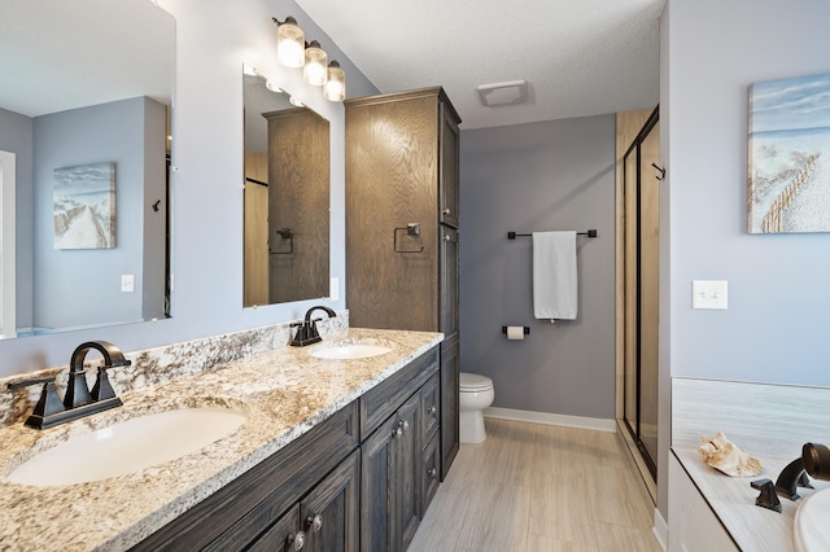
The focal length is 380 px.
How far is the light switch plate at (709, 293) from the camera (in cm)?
162.9
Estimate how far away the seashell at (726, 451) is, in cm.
139.8
